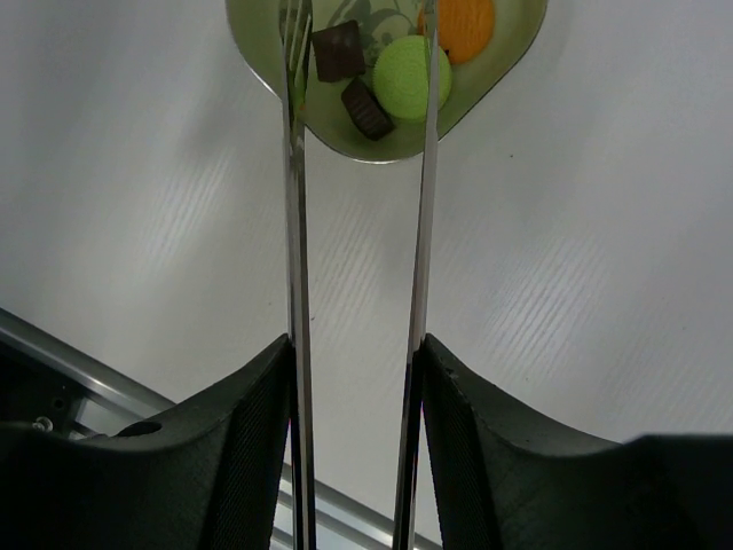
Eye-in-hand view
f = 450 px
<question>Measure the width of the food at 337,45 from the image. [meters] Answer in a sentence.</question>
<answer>The food at 337,45 has a width of 0.025 meters.</answer>
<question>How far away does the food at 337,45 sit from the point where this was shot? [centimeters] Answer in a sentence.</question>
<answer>The z-distance from the camera to the food at 337,45 is 23.7 centimeters.</answer>
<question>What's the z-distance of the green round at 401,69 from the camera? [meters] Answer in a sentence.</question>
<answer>The distance between the lens and the green round at 401,69 is 0.239 meters.</answer>
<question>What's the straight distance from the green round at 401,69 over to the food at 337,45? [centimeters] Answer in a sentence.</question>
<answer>The 3D distance between the green round at 401,69 and the food at 337,45 comes to 3.6 centimeters.</answer>
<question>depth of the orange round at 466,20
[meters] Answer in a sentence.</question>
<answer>The orange round at 466,20 has a depth from the camera of 0.235 meters.</answer>
